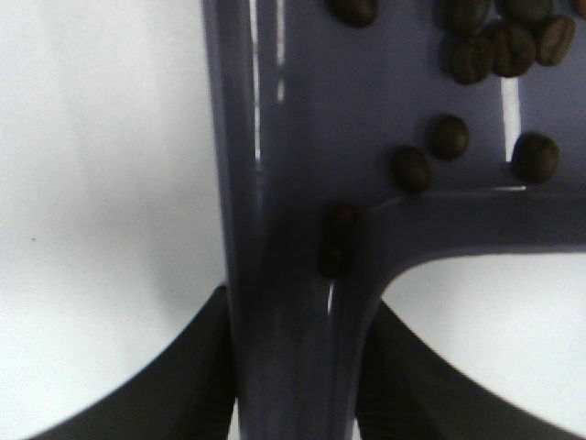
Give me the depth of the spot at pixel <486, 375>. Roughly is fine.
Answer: 172 mm.
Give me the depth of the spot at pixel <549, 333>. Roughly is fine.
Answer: 162 mm.
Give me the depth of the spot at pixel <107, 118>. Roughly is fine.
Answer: 116 mm.
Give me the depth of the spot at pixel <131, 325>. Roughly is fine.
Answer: 152 mm.
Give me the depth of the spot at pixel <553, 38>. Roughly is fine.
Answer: 109 mm.
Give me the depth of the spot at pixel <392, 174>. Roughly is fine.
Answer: 126 mm.
